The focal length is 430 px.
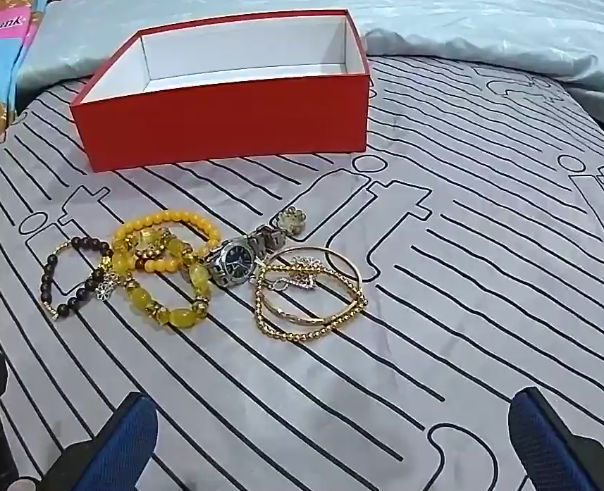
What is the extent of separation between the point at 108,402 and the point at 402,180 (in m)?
0.240

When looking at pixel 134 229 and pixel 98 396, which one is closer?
pixel 98 396

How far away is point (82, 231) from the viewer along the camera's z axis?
291 millimetres

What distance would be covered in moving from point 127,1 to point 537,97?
0.650 m

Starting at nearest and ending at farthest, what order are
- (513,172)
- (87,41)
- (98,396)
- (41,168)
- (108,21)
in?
(98,396), (513,172), (41,168), (87,41), (108,21)

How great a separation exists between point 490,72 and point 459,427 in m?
0.415

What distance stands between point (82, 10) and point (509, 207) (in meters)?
0.773

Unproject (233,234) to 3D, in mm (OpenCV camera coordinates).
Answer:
(-44, -7, 278)

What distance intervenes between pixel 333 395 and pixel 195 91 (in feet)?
0.727

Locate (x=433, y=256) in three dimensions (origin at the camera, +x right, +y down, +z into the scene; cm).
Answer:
(7.9, 0.6, 25.7)

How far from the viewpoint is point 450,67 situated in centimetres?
44.9

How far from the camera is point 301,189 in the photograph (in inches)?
11.92

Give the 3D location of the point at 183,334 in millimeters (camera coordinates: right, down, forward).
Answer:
(-65, 48, 230)

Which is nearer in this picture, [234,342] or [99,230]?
[234,342]

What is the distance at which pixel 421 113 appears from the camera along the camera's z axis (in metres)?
0.373

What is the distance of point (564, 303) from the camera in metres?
0.225

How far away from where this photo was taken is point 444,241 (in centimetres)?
26.5

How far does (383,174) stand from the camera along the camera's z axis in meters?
0.310

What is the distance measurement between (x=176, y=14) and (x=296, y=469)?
577mm

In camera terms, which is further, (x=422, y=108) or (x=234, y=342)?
(x=422, y=108)

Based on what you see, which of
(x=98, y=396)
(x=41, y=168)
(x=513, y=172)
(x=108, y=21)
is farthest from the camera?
(x=108, y=21)

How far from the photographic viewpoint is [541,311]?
0.734ft

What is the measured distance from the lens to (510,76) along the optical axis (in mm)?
445
